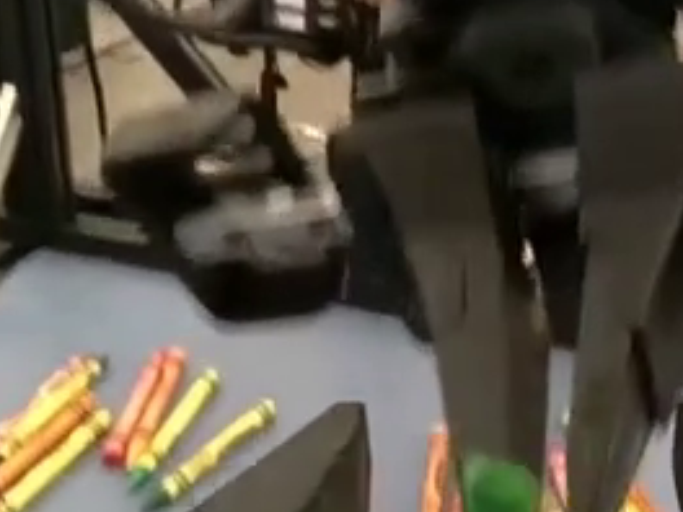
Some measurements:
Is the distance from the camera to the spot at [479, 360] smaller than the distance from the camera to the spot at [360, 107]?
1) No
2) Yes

2)

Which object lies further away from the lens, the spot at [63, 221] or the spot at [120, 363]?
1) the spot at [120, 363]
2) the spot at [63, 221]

2)

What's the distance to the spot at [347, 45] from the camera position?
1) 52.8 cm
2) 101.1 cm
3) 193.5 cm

3)

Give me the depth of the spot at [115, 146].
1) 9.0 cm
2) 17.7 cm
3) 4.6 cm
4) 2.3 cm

2)

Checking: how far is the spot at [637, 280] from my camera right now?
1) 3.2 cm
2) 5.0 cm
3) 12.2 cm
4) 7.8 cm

3)

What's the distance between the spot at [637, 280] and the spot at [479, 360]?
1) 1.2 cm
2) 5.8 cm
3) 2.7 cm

3)

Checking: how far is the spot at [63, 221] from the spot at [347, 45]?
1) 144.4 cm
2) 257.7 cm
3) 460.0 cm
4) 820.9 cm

1)

